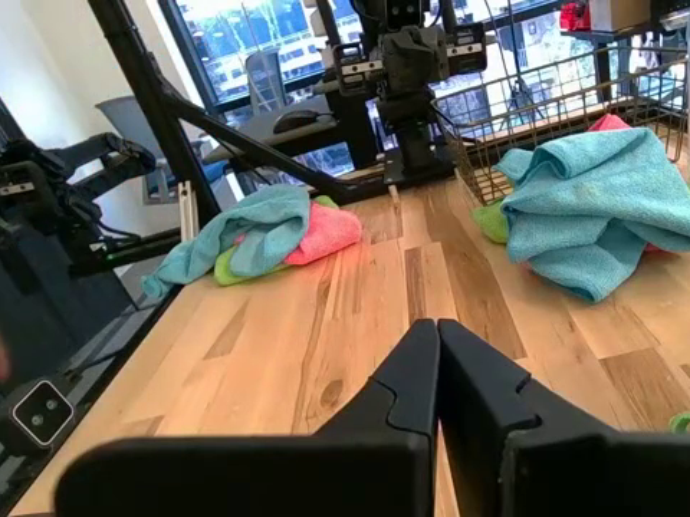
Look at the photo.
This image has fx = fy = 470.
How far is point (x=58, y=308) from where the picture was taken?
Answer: 252.9 cm
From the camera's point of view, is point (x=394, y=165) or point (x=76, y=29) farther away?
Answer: Point (x=76, y=29)
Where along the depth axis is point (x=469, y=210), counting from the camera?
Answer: 59.5 cm
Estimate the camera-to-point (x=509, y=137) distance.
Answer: 75.5 cm
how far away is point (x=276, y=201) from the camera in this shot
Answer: 65.1 cm
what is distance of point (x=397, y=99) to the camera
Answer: 67.6 cm
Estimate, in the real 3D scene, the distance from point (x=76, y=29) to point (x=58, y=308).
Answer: 192.7 cm
